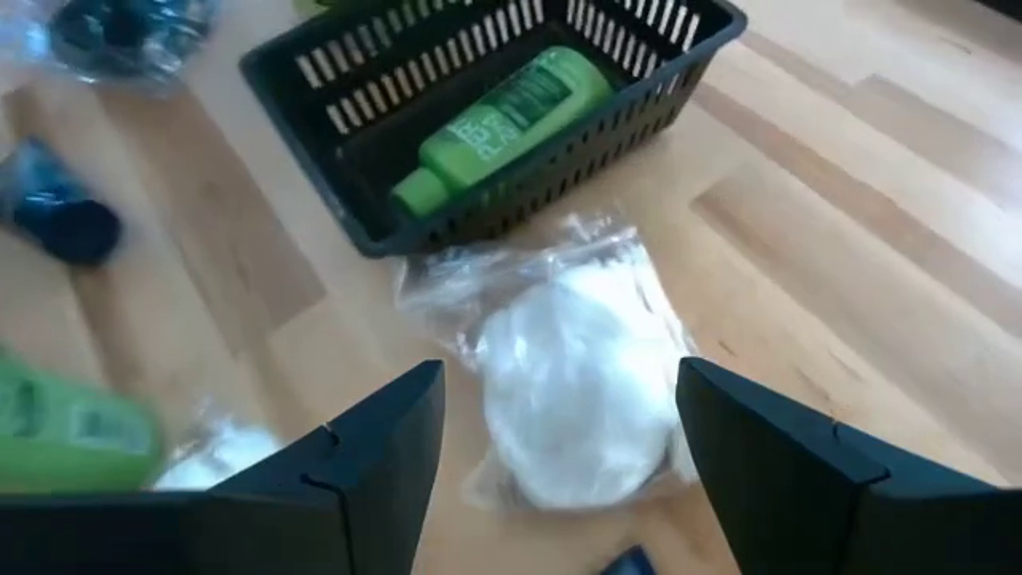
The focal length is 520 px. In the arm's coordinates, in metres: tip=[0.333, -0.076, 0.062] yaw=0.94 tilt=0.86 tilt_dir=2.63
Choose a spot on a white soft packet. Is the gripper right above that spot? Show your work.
White soft packet: at (569, 384)
Going straight down, the gripper lands at: (581, 431)
Offset right in the image ≈ -0.004 m
Offset up in the image ≈ 0.013 m
Image right, in the arm's axes = (cos(yaw), sin(yaw)) = (cos(0.94), sin(0.94)) = (0.590, 0.808)
Image up, in the arm's axes = (-sin(yaw), cos(yaw)) = (-0.808, 0.590)
Move = offset right · image right + offset up · image up = -0.004 · (0.590, 0.808) + 0.013 · (-0.808, 0.590) = (-0.013, 0.004) m
Goal = tip + move = (0.333, -0.076) + (-0.013, 0.004) = (0.320, -0.072) m
Length of the move = √((-0.013)² + 0.004²) = 0.014 m
Lined up (within 0.02 m)? 0.014 < 0.02, so yes
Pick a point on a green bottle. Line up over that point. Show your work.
Green bottle: at (503, 118)
Going straight down, the gripper lands at: (581, 431)
Offset right in the image ≈ -0.023 m
Offset up in the image ≈ 0.115 m
Image right, in the arm's axes = (cos(yaw), sin(yaw)) = (cos(0.94), sin(0.94)) = (0.590, 0.808)
Image up, in the arm's axes = (-sin(yaw), cos(yaw)) = (-0.808, 0.590)
Move = offset right · image right + offset up · image up = -0.023 · (0.590, 0.808) + 0.115 · (-0.808, 0.590) = (-0.106, 0.049) m
Goal = tip + move = (0.333, -0.076) + (-0.106, 0.049) = (0.227, -0.027) m
Length of the move = √((-0.106)² + 0.049²) = 0.117 m
Lined up to begin with (within 0.02 m)? 0.117 ≥ 0.02, so no
